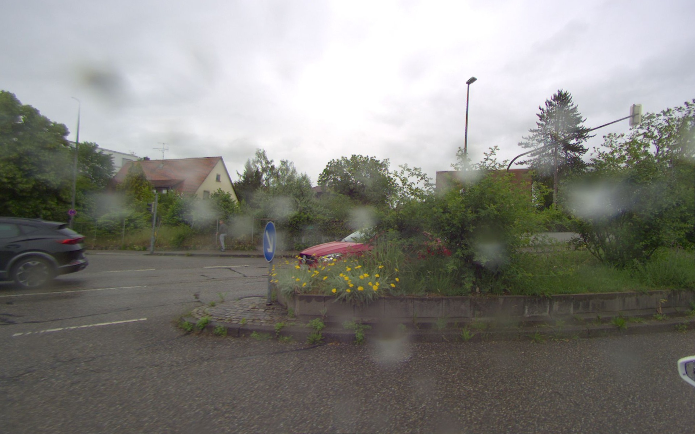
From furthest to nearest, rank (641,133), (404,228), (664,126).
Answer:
(641,133) → (664,126) → (404,228)

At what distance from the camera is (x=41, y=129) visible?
93.6 ft

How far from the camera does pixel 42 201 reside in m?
27.4

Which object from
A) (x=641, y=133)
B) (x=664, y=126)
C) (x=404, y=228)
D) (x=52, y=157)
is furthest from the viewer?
(x=641, y=133)

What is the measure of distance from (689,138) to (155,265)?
2059 inches

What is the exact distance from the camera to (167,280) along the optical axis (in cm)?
876

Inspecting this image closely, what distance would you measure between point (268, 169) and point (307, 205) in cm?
5387

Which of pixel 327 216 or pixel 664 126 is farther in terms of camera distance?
pixel 664 126

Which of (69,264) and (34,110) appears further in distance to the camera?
(34,110)

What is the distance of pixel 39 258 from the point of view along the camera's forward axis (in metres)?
7.76

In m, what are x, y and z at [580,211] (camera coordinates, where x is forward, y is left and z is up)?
(7.25, -4.68, 0.17)

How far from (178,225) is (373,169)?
4034 centimetres

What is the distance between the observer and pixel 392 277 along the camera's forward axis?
5013 mm

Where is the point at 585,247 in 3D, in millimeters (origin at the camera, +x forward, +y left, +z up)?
(7437, -4910, -550)

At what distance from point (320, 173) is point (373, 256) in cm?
6046

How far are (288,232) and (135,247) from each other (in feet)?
34.8

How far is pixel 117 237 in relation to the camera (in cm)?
2412

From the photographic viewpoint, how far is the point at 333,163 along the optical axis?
62.9 metres

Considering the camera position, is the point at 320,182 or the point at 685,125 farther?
the point at 320,182

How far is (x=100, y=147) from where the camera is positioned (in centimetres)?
5948

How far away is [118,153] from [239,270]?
64.8 metres

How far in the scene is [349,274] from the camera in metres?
5.15

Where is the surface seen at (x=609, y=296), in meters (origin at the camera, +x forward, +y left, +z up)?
(5.47, -3.99, -1.13)
